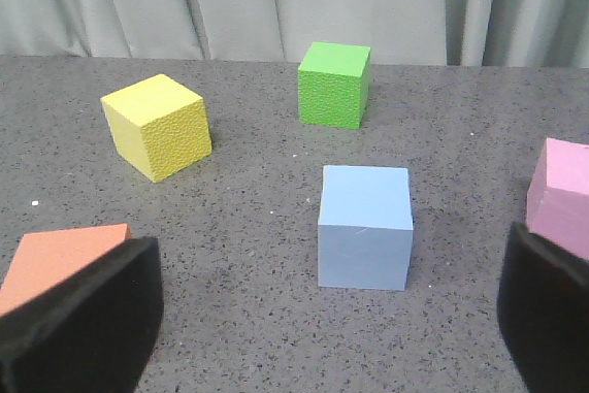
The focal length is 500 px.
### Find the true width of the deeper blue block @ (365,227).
That'd be about 0.058 metres.

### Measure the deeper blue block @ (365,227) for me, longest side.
About 0.083 metres.

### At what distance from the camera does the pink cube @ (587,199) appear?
Its depth is about 0.339 metres.

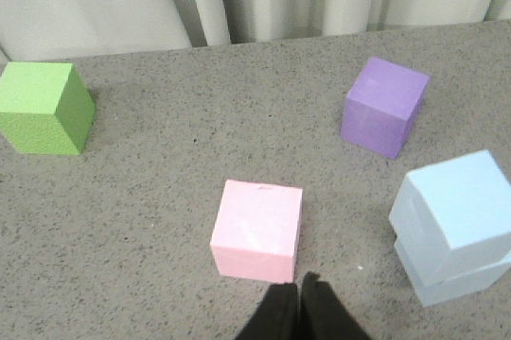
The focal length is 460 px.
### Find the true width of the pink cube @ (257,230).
That'd be about 0.063 metres.

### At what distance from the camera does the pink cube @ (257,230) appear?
Its depth is about 0.343 metres.

